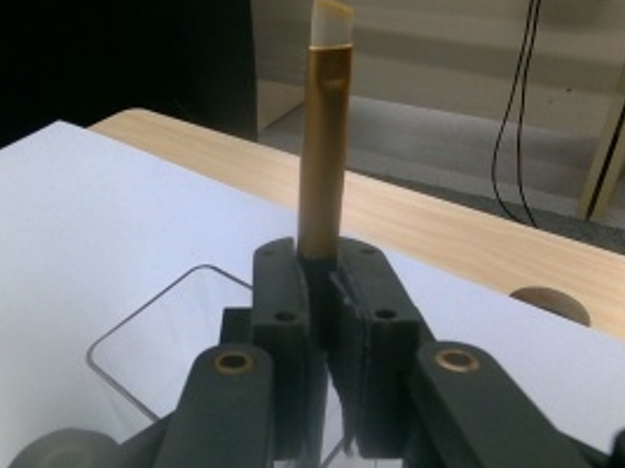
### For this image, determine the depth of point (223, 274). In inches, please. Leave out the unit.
7.8

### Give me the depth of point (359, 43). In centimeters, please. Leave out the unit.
152.9

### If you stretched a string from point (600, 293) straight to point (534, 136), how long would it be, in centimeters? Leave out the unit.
134.8

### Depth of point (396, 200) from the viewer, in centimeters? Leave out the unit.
45.0

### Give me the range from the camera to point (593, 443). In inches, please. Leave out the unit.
9.5

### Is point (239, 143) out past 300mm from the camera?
Yes.

